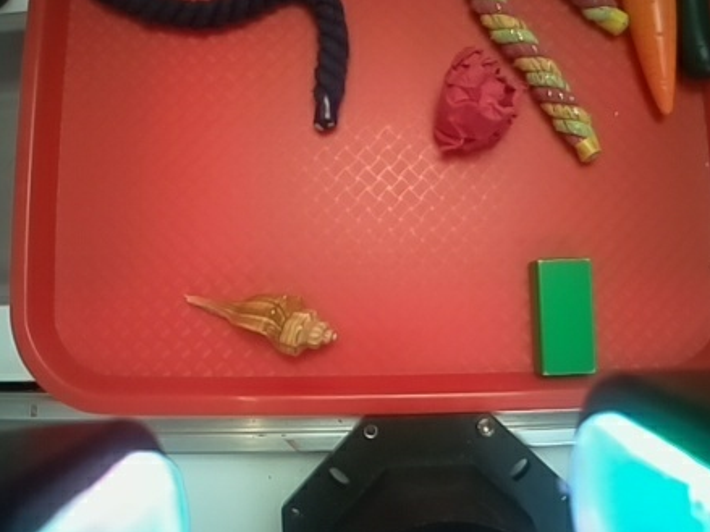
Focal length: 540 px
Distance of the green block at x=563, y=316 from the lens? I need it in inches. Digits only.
10.9

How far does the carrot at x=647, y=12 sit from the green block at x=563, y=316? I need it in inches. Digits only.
7.1

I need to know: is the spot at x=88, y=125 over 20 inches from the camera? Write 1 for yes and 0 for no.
0

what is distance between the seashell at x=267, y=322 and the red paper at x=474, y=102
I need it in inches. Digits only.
6.3

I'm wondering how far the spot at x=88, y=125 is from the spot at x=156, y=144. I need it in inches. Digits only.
1.7

